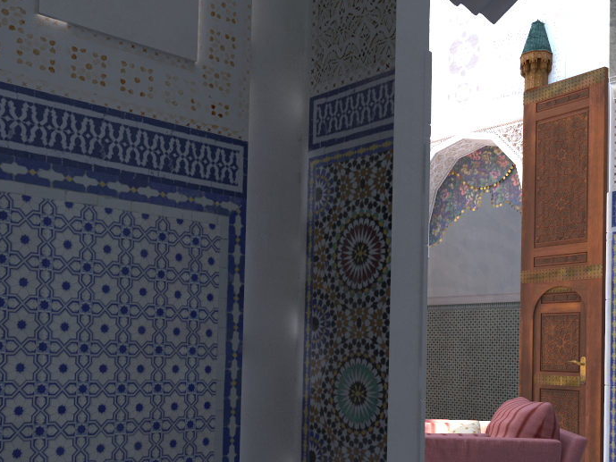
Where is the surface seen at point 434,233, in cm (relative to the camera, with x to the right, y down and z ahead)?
(95, 3, 595)

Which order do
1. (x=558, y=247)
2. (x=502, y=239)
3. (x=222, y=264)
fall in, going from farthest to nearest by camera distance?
(x=502, y=239), (x=558, y=247), (x=222, y=264)

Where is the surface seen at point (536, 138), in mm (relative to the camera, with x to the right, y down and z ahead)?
(1416, -561, 4959)

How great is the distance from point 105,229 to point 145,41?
0.96 feet

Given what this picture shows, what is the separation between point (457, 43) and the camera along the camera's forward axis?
565 cm

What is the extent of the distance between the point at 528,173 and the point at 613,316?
300 centimetres

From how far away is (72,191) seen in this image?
1.12 m

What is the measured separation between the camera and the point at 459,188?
584cm

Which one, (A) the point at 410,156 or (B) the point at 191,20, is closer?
(A) the point at 410,156

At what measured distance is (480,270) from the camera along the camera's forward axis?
8.04 meters

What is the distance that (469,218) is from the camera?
8.23 metres

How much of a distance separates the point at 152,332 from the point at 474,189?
15.7ft

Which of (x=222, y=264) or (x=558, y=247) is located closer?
(x=222, y=264)

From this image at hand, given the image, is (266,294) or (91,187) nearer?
(91,187)

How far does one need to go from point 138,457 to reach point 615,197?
1523 millimetres

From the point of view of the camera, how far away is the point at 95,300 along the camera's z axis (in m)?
1.12

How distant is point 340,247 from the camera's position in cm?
133

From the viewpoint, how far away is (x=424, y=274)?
1.16m

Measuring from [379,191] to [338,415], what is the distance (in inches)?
14.8

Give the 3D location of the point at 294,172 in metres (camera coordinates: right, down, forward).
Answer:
(-0.02, -0.10, 1.42)

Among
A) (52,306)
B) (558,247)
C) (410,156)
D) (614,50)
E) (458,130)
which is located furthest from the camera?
(458,130)

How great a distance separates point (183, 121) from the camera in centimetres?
126

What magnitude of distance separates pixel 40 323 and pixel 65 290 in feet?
0.19
